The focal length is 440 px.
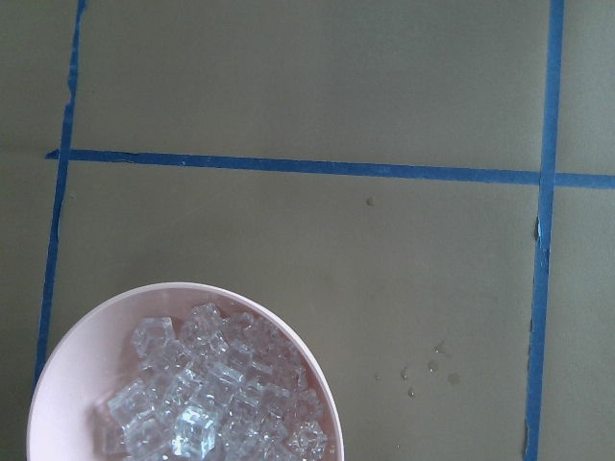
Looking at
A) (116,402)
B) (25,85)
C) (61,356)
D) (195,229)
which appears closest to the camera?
(61,356)

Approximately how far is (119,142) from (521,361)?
1.225 feet

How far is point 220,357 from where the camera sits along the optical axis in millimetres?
322

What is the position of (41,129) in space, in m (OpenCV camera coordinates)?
(-0.242, -0.091, 0.402)

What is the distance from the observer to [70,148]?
39.7cm

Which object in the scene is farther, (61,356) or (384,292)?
(384,292)

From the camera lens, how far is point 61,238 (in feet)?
1.291

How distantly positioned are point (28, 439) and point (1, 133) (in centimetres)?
27.6

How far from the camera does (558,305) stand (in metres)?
0.330

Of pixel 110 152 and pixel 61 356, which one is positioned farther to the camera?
pixel 110 152

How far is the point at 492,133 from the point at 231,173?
21.1 cm

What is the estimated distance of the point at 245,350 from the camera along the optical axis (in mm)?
322

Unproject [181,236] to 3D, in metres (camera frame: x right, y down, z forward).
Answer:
(-0.108, 0.006, 0.377)

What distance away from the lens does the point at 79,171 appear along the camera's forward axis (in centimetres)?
39.4

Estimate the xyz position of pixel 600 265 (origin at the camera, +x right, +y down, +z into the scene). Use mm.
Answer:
(215, 27, 327)

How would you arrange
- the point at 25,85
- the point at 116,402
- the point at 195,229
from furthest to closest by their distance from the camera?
the point at 25,85 > the point at 195,229 > the point at 116,402

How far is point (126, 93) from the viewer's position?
0.392 metres

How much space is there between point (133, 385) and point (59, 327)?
108 mm

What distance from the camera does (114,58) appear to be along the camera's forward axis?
39.5cm

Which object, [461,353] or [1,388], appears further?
[1,388]

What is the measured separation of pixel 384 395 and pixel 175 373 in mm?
159

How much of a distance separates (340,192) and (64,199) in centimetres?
24.5

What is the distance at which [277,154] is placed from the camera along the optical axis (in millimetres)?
368
